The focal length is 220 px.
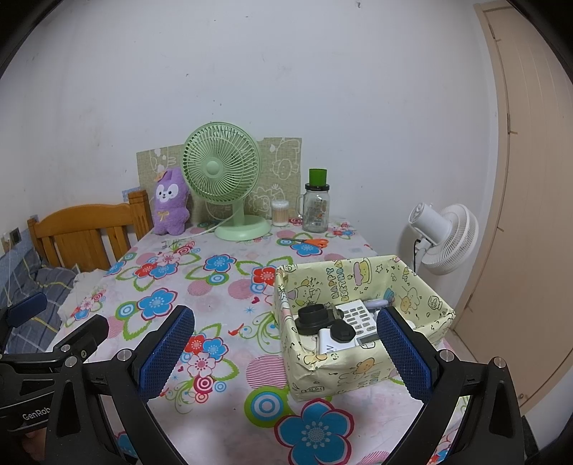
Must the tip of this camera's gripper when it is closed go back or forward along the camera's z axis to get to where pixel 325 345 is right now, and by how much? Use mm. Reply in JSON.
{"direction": "forward", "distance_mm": 110}

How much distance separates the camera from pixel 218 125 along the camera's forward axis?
44.9 centimetres

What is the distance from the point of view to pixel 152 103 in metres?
0.55

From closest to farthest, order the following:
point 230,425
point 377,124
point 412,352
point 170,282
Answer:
point 412,352 < point 230,425 < point 170,282 < point 377,124

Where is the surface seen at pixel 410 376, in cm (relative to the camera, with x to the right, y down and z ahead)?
(5.0, 5.3, 6.6)

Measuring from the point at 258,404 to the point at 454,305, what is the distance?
1.47m

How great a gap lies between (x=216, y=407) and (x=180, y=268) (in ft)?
1.14

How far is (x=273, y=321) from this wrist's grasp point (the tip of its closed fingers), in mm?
226

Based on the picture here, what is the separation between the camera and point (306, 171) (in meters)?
0.71

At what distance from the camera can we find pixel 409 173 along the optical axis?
0.73m

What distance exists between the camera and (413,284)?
269 mm

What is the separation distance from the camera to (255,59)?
0.53 meters

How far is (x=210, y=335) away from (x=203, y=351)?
33 millimetres

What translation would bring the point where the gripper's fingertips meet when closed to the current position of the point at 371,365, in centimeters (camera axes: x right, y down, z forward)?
(8.0, 7.6, 4.4)

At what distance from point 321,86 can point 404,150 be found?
0.39 m

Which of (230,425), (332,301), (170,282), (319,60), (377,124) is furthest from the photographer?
(377,124)

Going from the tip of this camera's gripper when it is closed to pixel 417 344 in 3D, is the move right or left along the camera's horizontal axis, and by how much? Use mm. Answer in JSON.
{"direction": "right", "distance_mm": 52}

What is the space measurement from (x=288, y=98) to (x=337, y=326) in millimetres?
676

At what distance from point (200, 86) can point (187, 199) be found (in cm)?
39.5

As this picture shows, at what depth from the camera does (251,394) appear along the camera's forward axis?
218 millimetres

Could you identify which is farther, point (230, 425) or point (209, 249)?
point (209, 249)

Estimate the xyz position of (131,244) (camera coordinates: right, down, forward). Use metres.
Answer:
(-0.634, -0.003, 0.759)

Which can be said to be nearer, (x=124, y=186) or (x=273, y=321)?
(x=273, y=321)

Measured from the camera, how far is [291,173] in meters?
0.72

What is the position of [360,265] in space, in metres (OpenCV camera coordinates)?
(0.113, 0.030, 0.315)

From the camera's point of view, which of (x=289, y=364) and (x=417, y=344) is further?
(x=289, y=364)

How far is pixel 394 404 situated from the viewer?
188 millimetres
